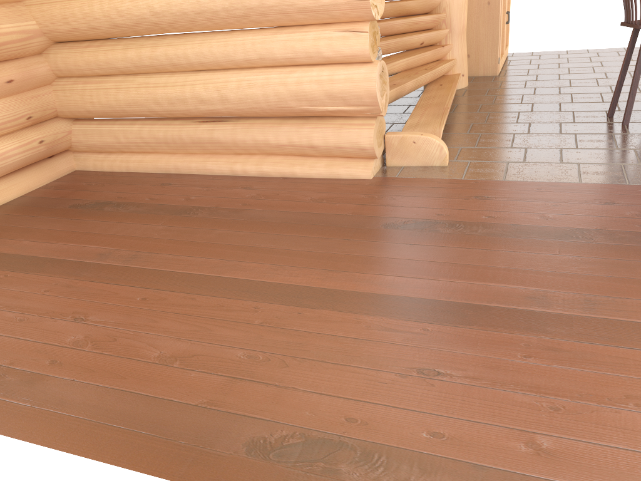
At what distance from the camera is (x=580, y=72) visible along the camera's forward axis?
7.34 meters

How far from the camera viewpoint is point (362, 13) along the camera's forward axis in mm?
3961

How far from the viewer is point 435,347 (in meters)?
2.43

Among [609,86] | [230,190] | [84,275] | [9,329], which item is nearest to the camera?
[9,329]

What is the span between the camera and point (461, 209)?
3734 mm

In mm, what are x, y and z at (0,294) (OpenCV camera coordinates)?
(-1893, 320, 3283)

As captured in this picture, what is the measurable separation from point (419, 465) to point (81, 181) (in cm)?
437

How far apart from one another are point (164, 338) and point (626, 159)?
3.66 metres

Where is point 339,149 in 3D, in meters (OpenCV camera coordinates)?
(0.15, -0.73, 4.46)

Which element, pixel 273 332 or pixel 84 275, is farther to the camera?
pixel 84 275

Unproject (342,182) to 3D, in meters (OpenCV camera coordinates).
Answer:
(0.17, -0.46, 4.44)

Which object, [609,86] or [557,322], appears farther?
[609,86]

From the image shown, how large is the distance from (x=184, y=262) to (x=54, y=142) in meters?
2.68

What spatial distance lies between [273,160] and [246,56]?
864 millimetres

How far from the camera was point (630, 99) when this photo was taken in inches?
196

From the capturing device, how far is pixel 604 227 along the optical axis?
329 centimetres

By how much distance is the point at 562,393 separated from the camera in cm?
211

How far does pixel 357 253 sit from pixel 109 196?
247cm

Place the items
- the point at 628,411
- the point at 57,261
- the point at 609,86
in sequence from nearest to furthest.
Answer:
1. the point at 628,411
2. the point at 57,261
3. the point at 609,86

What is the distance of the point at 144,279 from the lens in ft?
10.7

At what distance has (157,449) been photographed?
2.05 metres

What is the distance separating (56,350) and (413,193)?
2562 millimetres

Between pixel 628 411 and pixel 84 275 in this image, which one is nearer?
pixel 628 411
